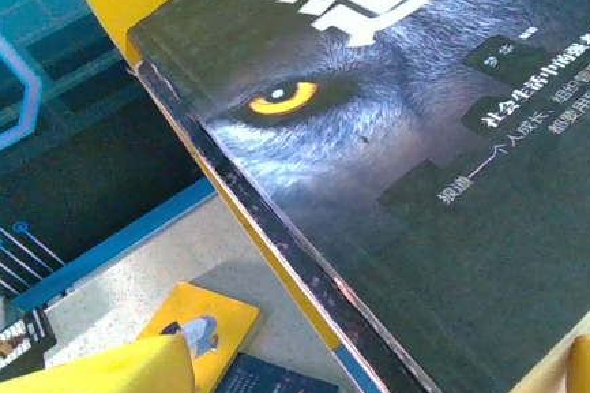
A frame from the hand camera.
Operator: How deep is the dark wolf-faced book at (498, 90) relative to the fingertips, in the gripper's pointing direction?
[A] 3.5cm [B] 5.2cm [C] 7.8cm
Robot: B
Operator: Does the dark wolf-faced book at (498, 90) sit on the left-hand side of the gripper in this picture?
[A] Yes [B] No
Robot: B
